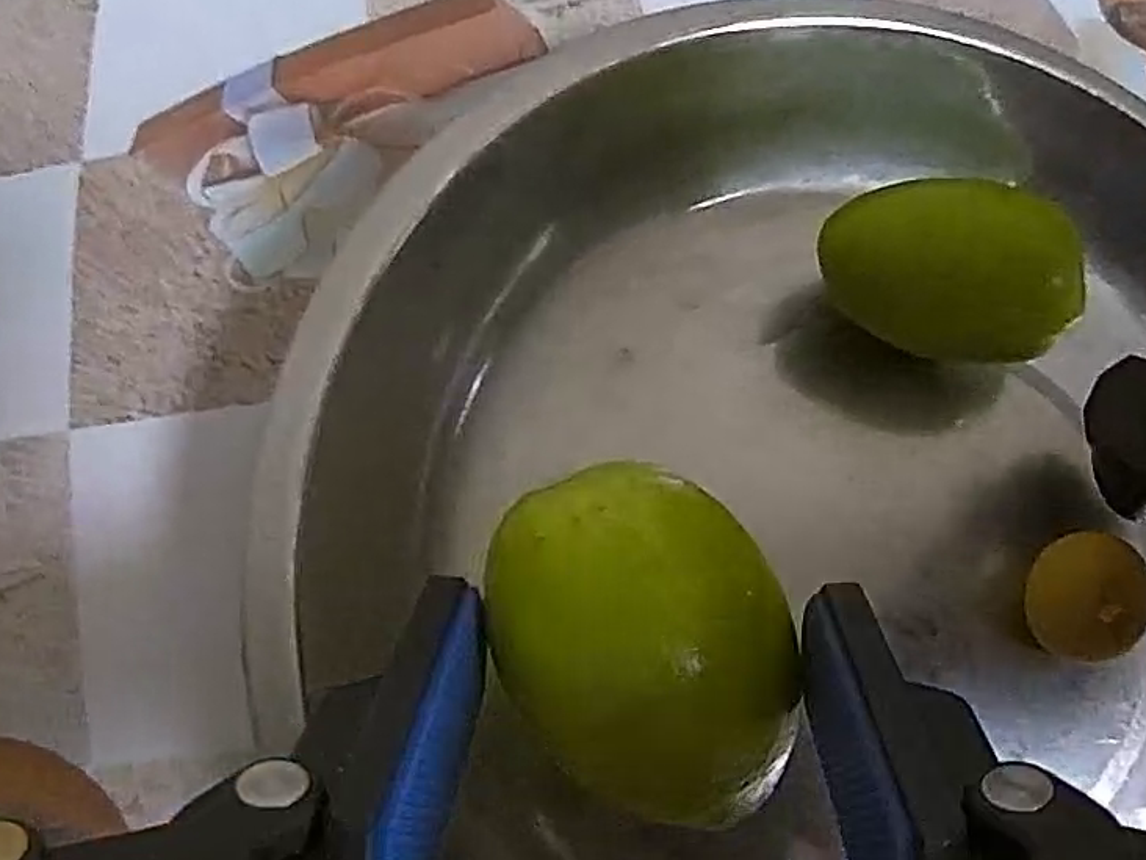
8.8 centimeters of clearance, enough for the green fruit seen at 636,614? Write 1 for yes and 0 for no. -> 1
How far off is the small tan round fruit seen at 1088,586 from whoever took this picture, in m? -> 0.154 meters
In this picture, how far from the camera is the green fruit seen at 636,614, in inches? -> 4.3 inches
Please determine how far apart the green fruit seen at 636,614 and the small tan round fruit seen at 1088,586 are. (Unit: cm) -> 9.4 centimeters
